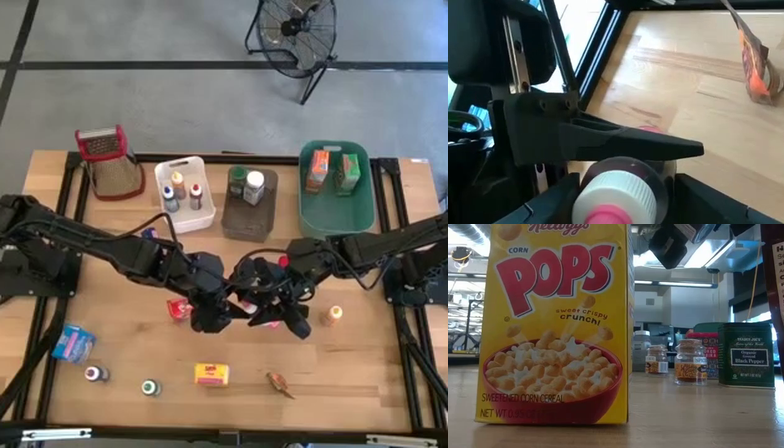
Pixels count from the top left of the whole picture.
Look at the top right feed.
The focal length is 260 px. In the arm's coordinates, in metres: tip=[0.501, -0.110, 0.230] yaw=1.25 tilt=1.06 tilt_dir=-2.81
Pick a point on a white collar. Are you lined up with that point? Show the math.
White collar: pixel (634, 198)
Going straight down, the gripper lands at: (626, 184)
Gap right in the image ≈ 0.022 m
Gap up in the image ≈ -0.012 m
Image right, in the arm's axes = (cos(yaw), sin(yaw)) = (cos(1.25), sin(1.25)) = (0.315, 0.949)
Image up, in the arm's axes = (-sin(yaw), cos(yaw)) = (-0.949, 0.315)
Move = gap right × image right + gap up × image up = 0.022 × (0.315, 0.949) + (-0.012) × (-0.949, 0.315) = (0.018, 0.017) m
Target = tip + move = (0.501, -0.110) + (0.018, 0.017) = (0.519, -0.093) m
Length of the move = √(0.018² + 0.017²) = 0.025 m
Lined up (within 0.02 m)? 0.025 ≥ 0.02, so no
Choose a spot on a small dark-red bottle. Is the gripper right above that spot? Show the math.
Small dark-red bottle: pixel (615, 203)
Going straight down, the gripper lands at: (626, 184)
Gap right in the image ≈ 0.017 m, ignoring height (the point only appears left of the landing spot because of the viewpoint)
Gap up in the image ≈ -0.013 m
Image right, in the arm's axes = (cos(yaw), sin(yaw)) = (cos(1.25), sin(1.25)) = (0.315, 0.949)
Image up, in the arm's axes = (-sin(yaw), cos(yaw)) = (-0.949, 0.315)
Move = gap right × image right + gap up × image up = 0.017 × (0.315, 0.949) + (-0.013) × (-0.949, 0.315) = (0.018, 0.012) m
Target = tip + move = (0.501, -0.110) + (0.018, 0.012) = (0.519, -0.098) m
Length of the move = √(0.018² + 0.012²) = 0.022 m
Lined up (within 0.02 m)? 0.022 ≥ 0.02, so no
